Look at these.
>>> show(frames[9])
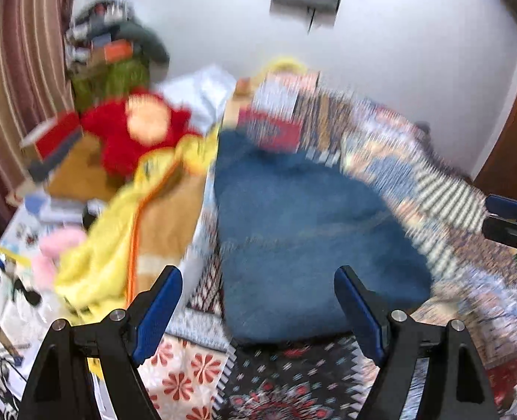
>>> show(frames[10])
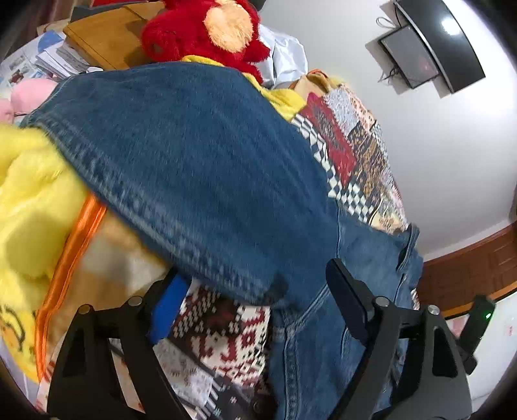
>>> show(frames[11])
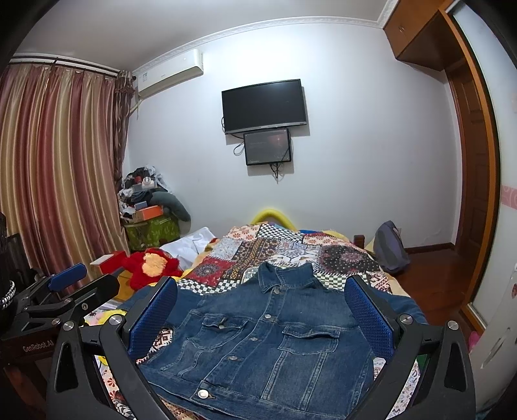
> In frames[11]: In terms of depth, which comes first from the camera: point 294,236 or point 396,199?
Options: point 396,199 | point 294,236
point 294,236
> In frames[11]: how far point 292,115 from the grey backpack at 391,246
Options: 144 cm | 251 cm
144 cm
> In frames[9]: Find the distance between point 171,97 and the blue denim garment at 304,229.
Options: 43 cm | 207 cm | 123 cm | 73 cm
73 cm
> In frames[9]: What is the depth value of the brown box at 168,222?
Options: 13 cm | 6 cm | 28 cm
28 cm
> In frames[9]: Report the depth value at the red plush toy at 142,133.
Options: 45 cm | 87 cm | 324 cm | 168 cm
45 cm
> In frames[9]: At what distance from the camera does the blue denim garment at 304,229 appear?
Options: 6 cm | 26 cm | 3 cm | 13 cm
26 cm
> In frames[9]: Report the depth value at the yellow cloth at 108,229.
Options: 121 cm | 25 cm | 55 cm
25 cm
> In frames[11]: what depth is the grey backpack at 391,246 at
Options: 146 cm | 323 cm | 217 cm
146 cm
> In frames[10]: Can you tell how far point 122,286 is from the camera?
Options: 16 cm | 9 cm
9 cm
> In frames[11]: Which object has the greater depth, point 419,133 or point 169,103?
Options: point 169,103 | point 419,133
point 169,103
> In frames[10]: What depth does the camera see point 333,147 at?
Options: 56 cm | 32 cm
32 cm
